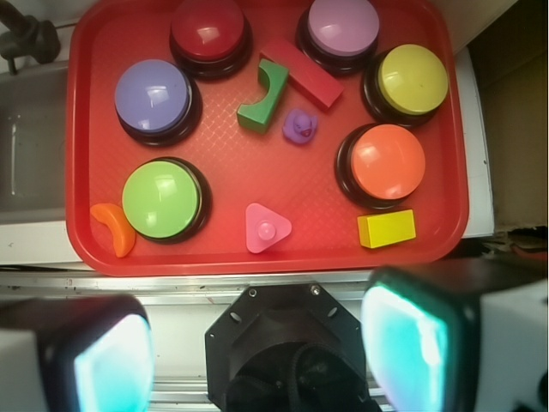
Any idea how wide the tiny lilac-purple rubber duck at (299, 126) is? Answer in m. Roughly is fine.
0.03 m
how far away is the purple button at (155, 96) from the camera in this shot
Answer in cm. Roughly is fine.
27 cm
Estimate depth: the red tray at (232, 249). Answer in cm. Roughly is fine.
30 cm
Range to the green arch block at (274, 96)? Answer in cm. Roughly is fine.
27 cm
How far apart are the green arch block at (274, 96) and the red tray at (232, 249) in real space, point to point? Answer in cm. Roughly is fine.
16 cm
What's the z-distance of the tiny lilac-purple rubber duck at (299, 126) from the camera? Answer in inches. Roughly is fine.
11 in
